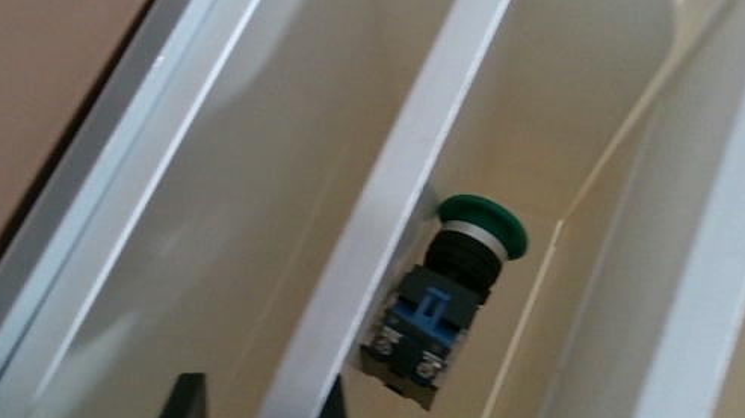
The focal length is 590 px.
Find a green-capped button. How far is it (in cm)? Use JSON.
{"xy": [469, 209], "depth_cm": 23.5}
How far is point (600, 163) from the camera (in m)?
0.312
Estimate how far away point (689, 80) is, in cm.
19.6
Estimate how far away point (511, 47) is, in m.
0.248
